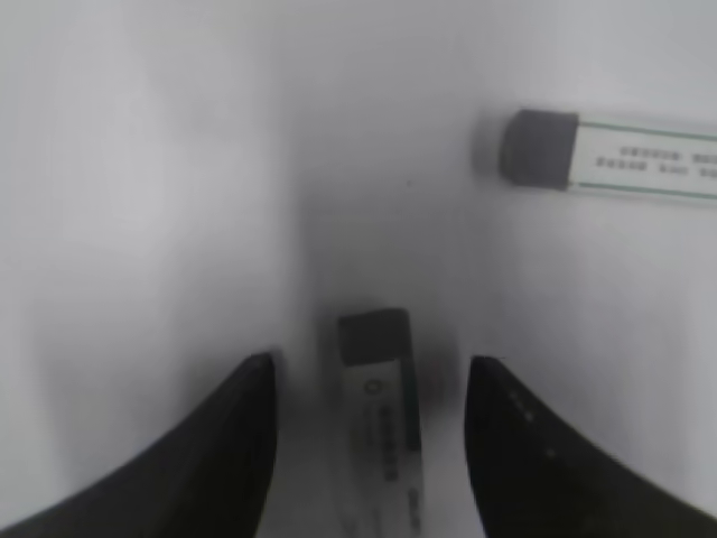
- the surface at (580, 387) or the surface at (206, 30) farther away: the surface at (580, 387)
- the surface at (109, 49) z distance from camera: 106 mm
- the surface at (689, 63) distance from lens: 120 mm
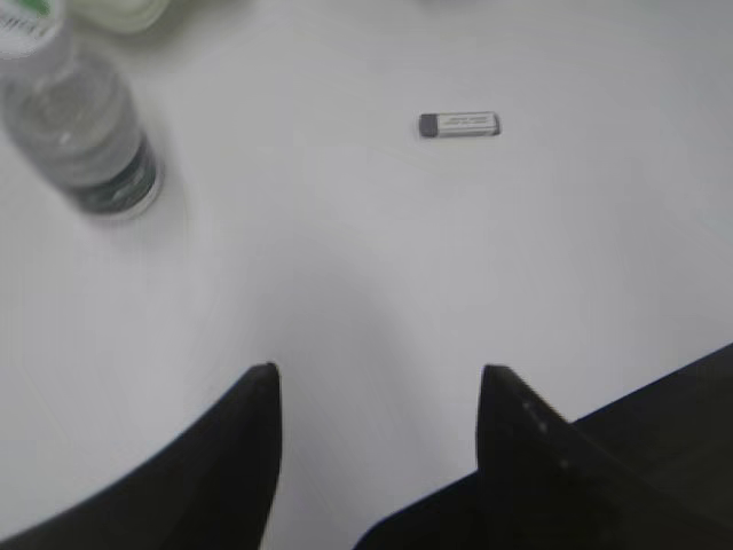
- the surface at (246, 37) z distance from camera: 403 mm
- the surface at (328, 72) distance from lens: 410 mm
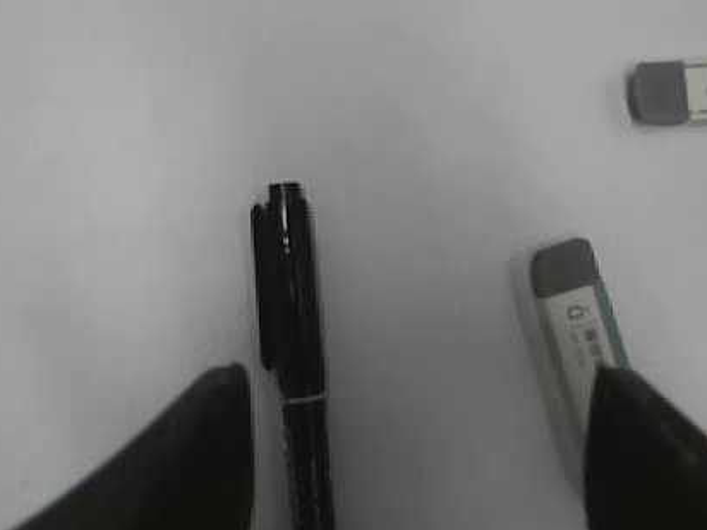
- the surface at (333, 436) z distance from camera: 204 mm
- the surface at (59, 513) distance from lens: 84 mm
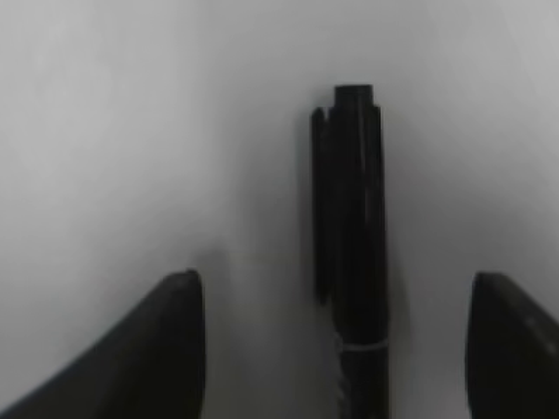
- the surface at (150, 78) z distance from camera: 132 mm
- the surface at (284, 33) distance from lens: 132 mm
